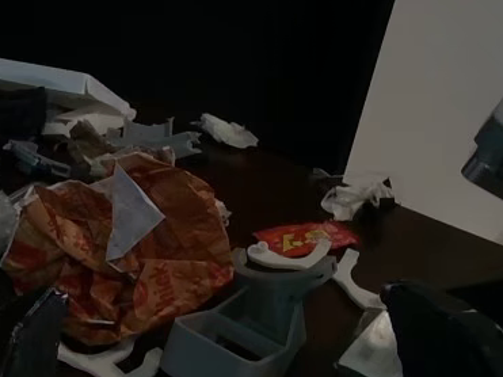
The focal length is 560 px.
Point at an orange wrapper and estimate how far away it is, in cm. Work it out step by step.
Position in the image: (180, 263)
Opposite edges: (15, 288), (218, 213)
Size in pixels = √((218 − 15)² + (288 − 213)²) = 216 px
True size ≈ 12.8 cm
Depth = focal length × true size ÷ size in pixels = 560 × 12.8 ÷ 216 = 33.2 cm
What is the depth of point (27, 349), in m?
0.086
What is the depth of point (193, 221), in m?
0.313
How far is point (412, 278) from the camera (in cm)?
40.5
